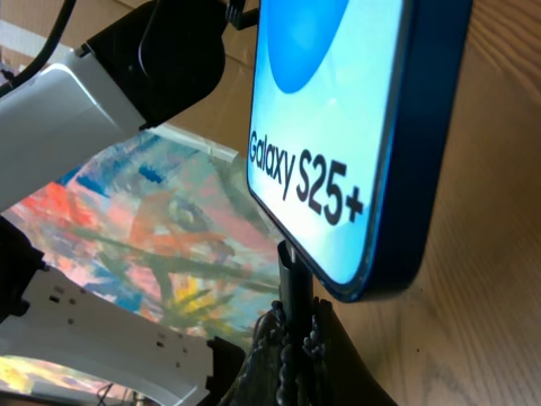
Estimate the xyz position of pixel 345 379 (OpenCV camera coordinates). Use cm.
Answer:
(1.3, 3.0, 6.2)

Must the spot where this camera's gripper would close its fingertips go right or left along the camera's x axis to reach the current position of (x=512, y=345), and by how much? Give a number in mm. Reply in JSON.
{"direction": "right", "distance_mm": 182}

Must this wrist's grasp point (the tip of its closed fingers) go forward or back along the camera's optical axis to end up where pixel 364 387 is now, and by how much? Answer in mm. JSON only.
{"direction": "back", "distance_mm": 36}

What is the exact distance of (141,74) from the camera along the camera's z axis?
219mm

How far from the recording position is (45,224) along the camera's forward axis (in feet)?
3.544

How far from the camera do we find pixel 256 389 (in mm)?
61

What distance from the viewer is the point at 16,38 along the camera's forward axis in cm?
75.5

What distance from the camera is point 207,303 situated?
1342 millimetres

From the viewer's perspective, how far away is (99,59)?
21.5 cm

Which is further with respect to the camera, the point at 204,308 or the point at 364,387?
the point at 204,308

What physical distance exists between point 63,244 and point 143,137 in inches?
19.41

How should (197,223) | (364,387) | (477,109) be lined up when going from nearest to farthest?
(364,387) → (477,109) → (197,223)

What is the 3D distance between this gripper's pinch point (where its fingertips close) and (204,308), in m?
1.341

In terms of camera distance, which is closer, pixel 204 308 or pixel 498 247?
pixel 498 247

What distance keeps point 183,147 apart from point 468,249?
28.49 inches

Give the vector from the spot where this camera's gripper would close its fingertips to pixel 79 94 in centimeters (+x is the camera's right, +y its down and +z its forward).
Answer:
(-11.7, -9.8, 12.5)

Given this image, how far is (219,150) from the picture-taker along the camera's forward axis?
2.940 ft

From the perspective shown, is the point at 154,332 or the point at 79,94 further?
the point at 154,332

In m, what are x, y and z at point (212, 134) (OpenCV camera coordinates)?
(-0.134, -0.159, 0.858)

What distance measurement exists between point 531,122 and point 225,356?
0.381m

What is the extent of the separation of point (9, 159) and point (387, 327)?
373 millimetres

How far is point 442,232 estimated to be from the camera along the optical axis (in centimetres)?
36.8

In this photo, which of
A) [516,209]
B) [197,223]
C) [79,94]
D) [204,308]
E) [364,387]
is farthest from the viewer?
[204,308]

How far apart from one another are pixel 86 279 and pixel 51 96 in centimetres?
117.6

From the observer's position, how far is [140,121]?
23.0 centimetres

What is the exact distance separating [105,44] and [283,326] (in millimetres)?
202

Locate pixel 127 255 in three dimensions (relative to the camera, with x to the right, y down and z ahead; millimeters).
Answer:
(-446, 164, 1170)
